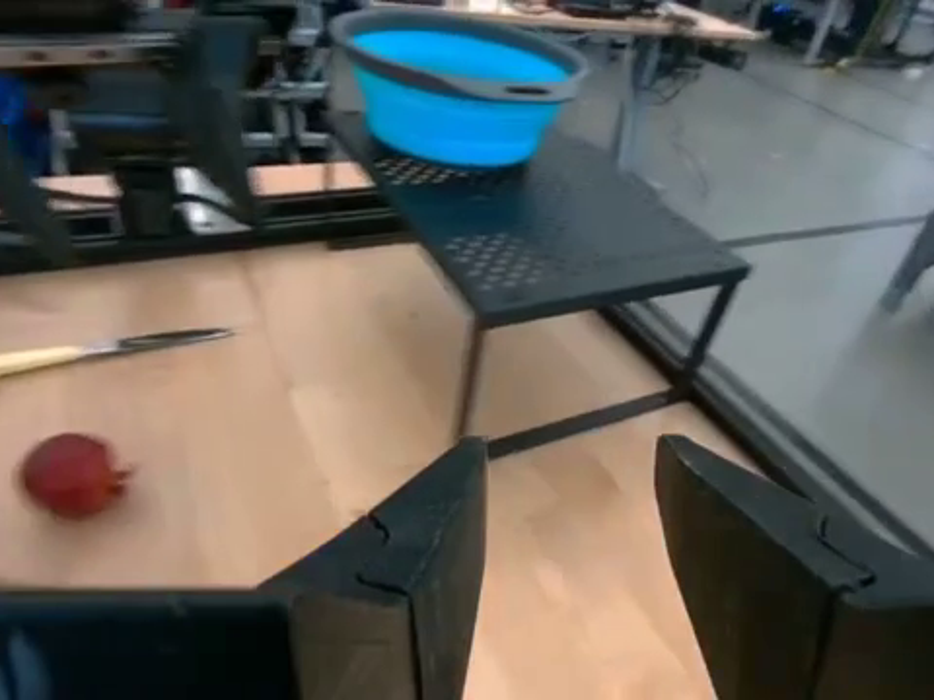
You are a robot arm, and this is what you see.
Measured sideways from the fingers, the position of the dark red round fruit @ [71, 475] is 0.252m to the left.
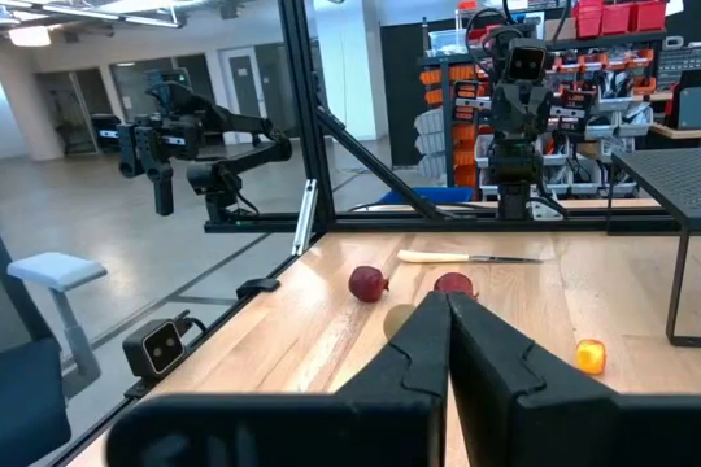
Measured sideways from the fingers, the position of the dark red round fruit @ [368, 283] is 0.056m to the left.
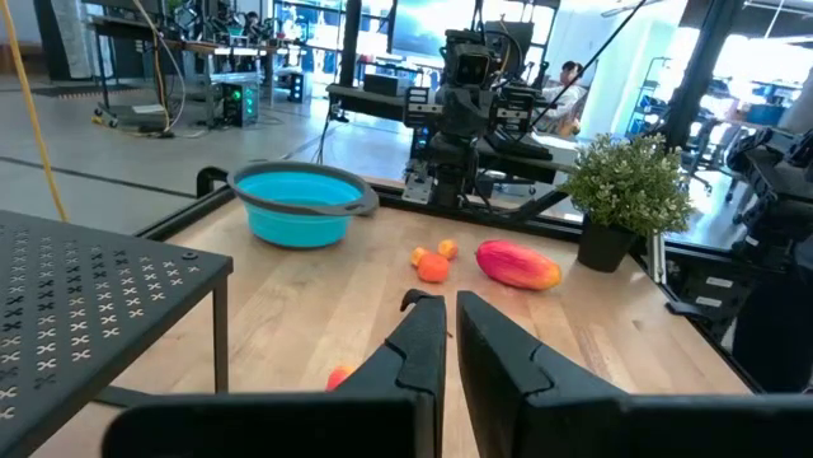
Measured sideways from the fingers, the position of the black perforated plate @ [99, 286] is 0.174m to the left.
